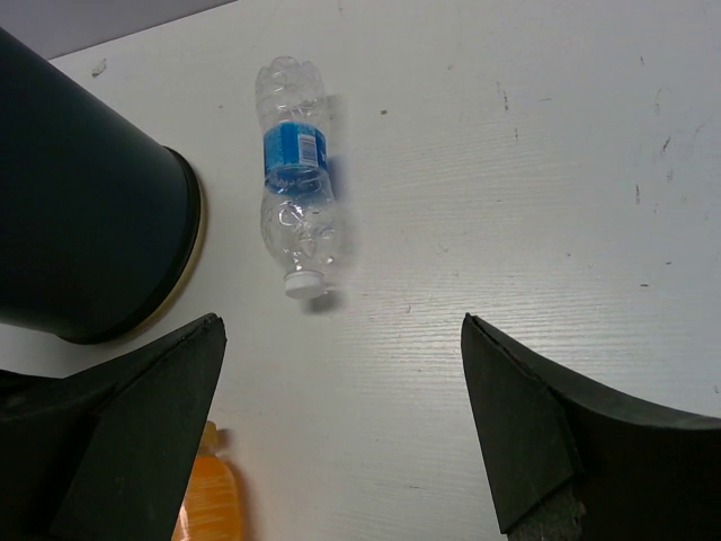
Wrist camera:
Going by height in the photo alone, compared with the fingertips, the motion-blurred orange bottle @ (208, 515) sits lower.
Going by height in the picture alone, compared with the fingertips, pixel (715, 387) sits lower.
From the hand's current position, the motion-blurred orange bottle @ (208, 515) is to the left.
